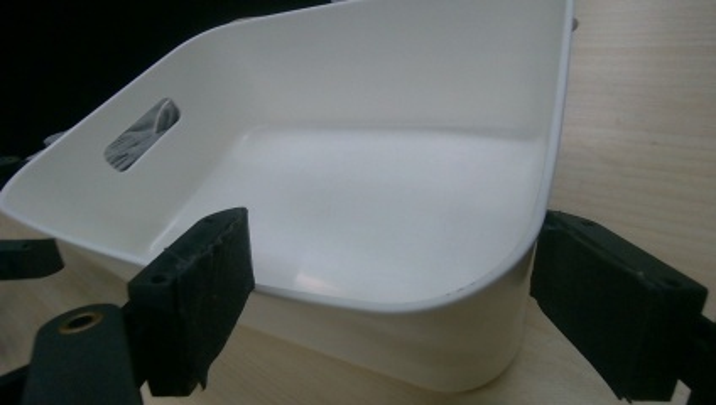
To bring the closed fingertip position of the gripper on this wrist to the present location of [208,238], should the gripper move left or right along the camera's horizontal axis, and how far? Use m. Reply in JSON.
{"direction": "left", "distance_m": 0.041}

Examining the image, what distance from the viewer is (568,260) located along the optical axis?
81 millimetres

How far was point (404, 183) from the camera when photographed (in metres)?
0.242

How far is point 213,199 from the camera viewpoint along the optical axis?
11.36 inches

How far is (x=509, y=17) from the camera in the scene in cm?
21.0

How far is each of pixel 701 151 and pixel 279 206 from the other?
0.252 metres

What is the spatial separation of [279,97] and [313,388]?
23.2cm

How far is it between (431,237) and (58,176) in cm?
23.1

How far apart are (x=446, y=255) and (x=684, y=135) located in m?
0.151

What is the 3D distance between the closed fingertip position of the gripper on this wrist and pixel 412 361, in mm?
43

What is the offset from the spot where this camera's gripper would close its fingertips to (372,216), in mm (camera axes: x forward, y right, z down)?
(120, 1, 0)

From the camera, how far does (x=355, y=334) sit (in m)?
0.108

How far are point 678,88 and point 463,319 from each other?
0.249 metres

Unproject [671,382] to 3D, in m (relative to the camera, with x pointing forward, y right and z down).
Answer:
(0.067, 0.058, 0.033)

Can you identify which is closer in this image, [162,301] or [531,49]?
[162,301]

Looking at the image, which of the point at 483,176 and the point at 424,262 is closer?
the point at 424,262

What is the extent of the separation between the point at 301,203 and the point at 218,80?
0.141m

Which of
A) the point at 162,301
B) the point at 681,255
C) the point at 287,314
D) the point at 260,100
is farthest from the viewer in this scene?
the point at 260,100

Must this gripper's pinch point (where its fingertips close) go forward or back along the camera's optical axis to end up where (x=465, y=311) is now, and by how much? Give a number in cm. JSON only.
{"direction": "back", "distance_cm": 3.1}

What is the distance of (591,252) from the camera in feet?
0.244

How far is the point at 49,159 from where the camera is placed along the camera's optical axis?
0.222 metres

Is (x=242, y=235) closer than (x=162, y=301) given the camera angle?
No

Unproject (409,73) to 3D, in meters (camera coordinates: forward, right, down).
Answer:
(0.255, 0.037, -0.091)

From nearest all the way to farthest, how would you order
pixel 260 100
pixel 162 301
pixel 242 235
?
pixel 162 301
pixel 242 235
pixel 260 100

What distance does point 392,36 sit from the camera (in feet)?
0.804

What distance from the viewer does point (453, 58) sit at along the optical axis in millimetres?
237

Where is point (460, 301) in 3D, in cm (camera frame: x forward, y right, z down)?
(7.7, 2.2, 2.1)
